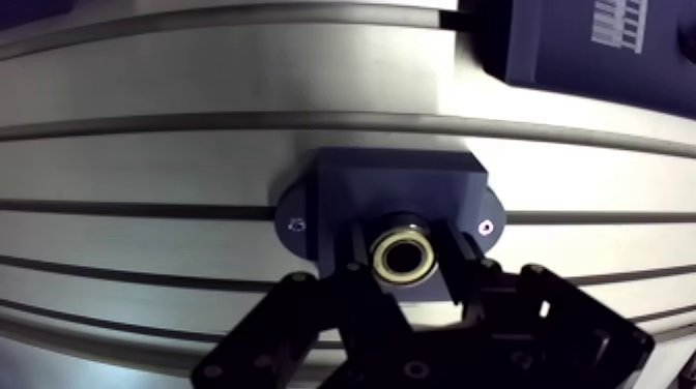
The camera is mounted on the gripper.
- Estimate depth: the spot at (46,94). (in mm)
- 171 millimetres.
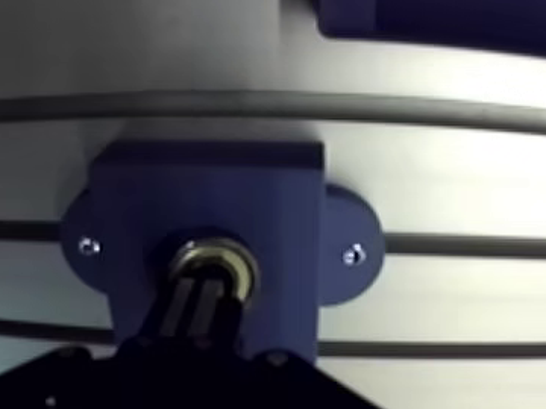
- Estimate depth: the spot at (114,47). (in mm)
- 187 millimetres.
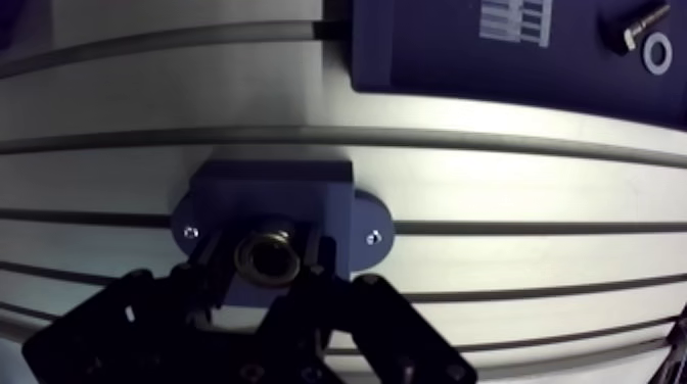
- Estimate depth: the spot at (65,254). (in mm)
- 222 millimetres.
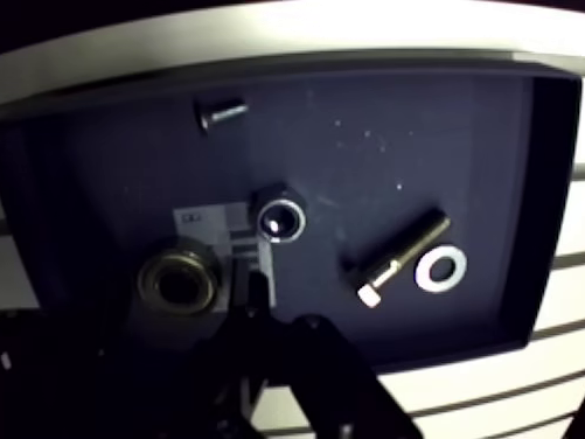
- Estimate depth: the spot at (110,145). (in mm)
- 153 millimetres.
